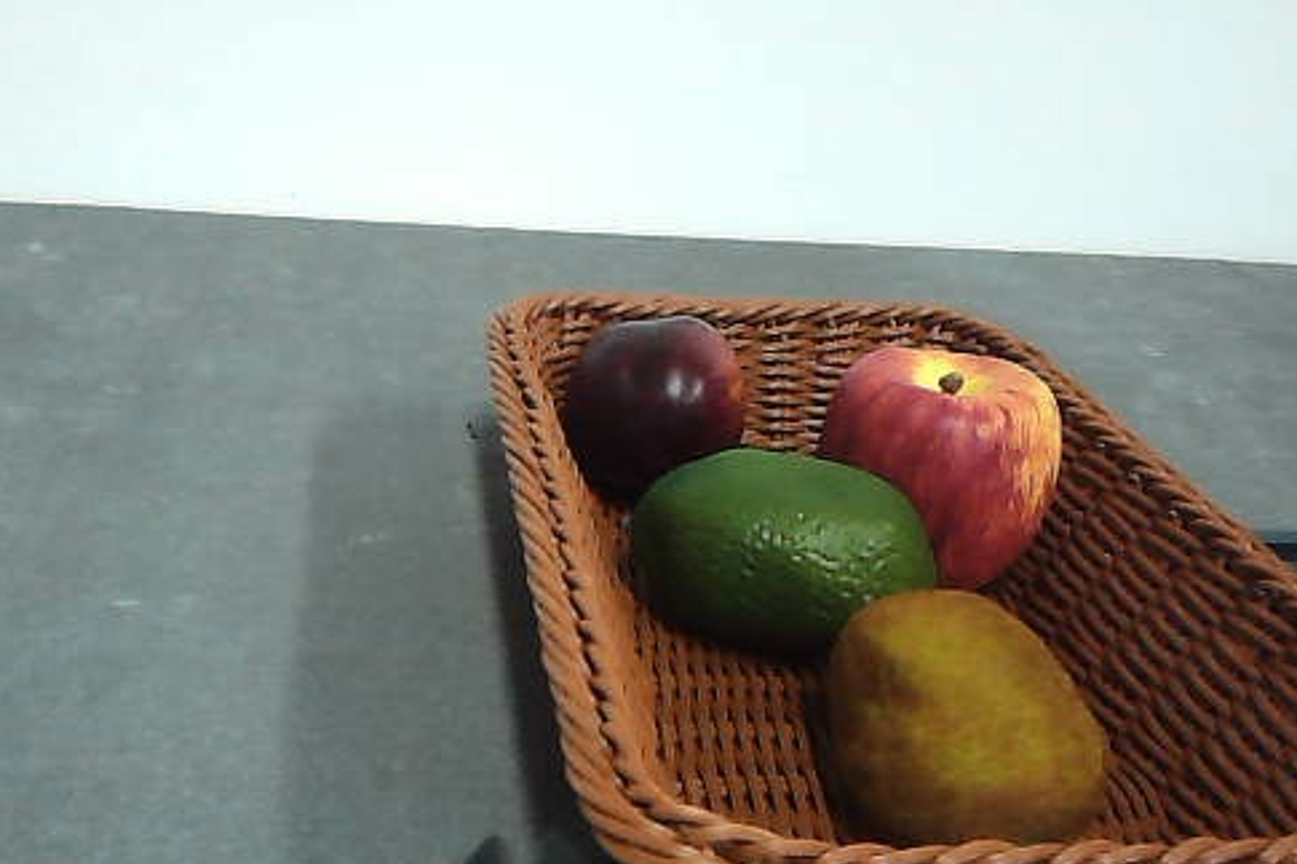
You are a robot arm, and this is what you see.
The longest measurement of the green fruit seen at x=758, y=549 is around eight centimetres.
The real-world width of the green fruit seen at x=758, y=549 is close to six centimetres.
